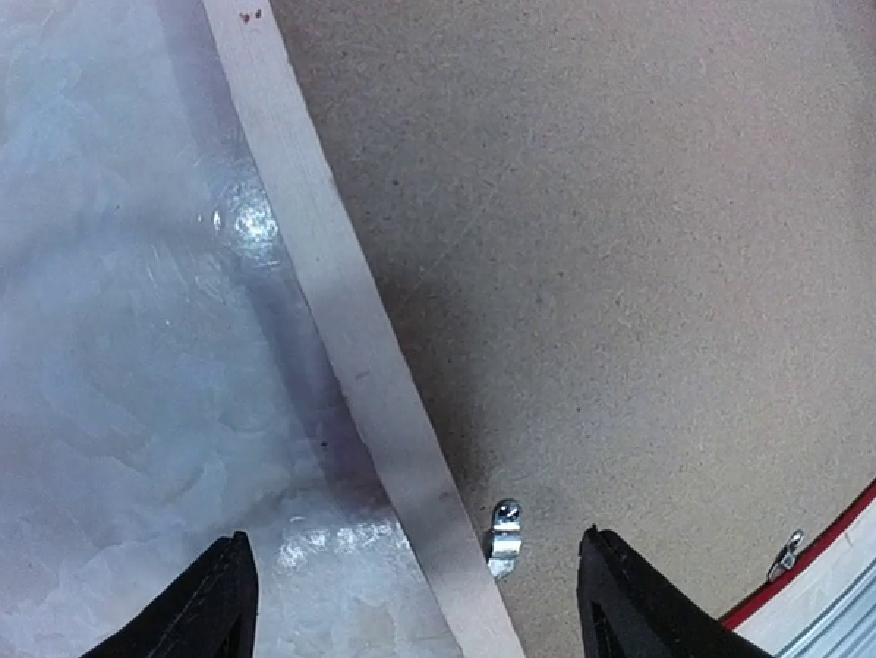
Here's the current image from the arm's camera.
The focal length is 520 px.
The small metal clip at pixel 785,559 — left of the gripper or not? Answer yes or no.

no

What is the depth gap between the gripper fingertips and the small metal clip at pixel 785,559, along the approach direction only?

2.5 cm

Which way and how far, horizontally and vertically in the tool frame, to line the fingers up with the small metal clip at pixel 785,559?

right by 14.5 cm, down by 6.4 cm

